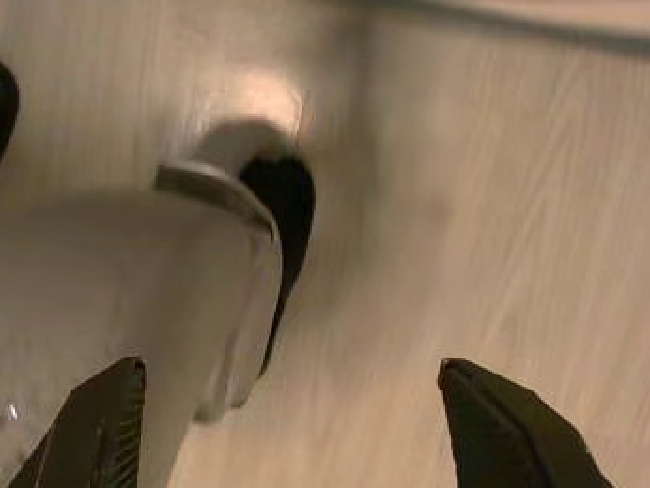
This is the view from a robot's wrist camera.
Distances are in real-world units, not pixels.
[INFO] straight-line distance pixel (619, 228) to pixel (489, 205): 3.9 inches
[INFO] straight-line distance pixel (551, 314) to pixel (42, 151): 16.4 inches
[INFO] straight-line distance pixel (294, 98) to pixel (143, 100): 4.6 inches
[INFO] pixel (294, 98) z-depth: 23.2 inches
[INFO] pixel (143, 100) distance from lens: 22.9 inches
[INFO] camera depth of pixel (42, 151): 23.1 inches
